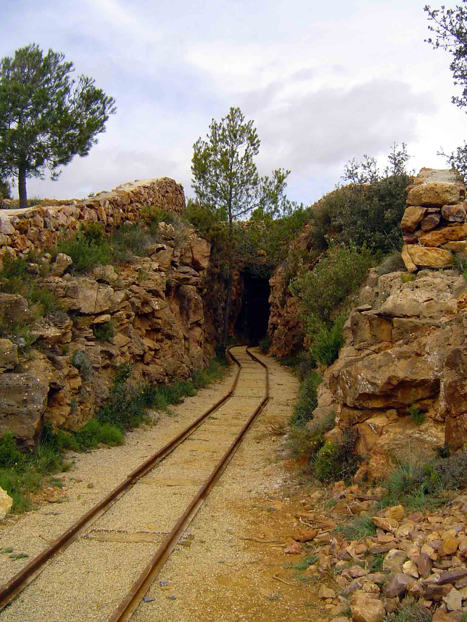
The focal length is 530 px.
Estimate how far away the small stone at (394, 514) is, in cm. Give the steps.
Edges: (385, 513), (404, 513)
Physical size ≈ 22.4 cm
Size in the image = 404 − 385 = 19 px
Depth = focal length × physical size / size in the image = 530 × 22.4 / 19 = 624.8 cm
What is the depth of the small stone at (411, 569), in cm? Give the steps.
Edges: (405, 561), (417, 578)
Physical size ≈ 20.1 cm
Size in the image = √((417 − 405)² + (578 − 561)²) = 21 px
Depth = focal length × physical size / size in the image = 530 × 20.1 / 21 = 507.3 cm
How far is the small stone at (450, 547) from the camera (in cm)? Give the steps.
Edges: (449, 536), (449, 556)
Physical size ≈ 19.0 cm
Size in the image = 556 − 536 = 20 px
Depth = focal length × physical size / size in the image = 530 × 19.0 / 20 = 503.5 cm
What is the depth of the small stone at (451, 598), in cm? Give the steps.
Edges: (453, 587), (453, 611)
Physical size ≈ 19.8 cm
Size in the image = 611 − 587 = 24 px
Depth = focal length × physical size / size in the image = 530 × 19.8 / 24 = 437.2 cm
